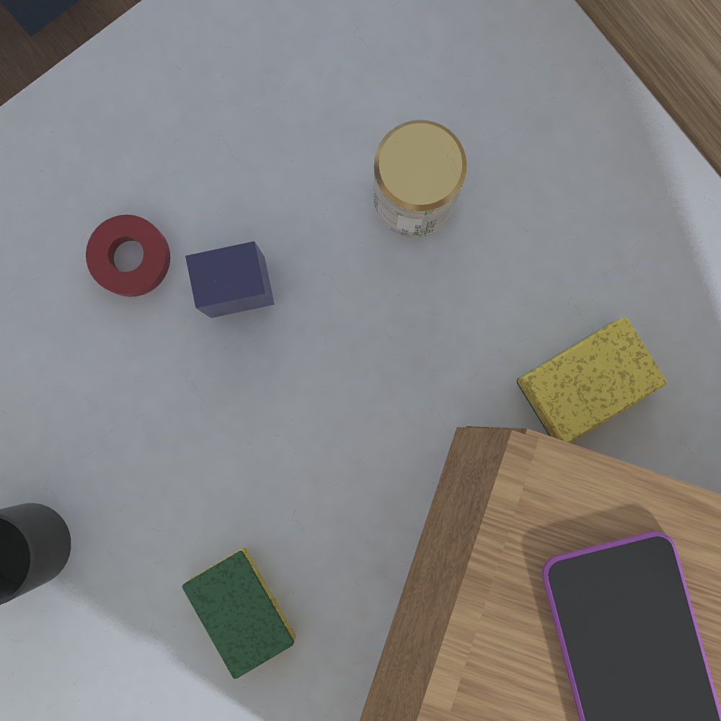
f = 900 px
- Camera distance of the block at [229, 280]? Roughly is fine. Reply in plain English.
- The block at [229, 280] appears at a camera distance of 75 cm.
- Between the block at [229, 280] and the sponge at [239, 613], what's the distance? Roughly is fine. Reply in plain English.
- The distance from the block at [229, 280] to the sponge at [239, 613] is 28 cm.
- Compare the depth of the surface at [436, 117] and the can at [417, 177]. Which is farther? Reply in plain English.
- In terms of distance to the camera, between the surface at [436, 117] and the can at [417, 177] the larger belongs to the surface at [436, 117].
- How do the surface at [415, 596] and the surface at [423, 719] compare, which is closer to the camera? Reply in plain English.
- Of the surface at [415, 596] and the surface at [423, 719], the one in front from the camera's view is the surface at [423, 719].
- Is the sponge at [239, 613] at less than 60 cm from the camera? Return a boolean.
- false
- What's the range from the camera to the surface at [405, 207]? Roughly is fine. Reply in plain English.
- Seen from the camera, the surface at [405, 207] lies at a depth of 71 cm.
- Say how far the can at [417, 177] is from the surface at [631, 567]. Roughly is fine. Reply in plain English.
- The straight-line distance between the can at [417, 177] and the surface at [631, 567] is 36 cm.
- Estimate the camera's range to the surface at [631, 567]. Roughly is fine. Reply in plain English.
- By my estimate, the surface at [631, 567] is 48 cm from the camera.
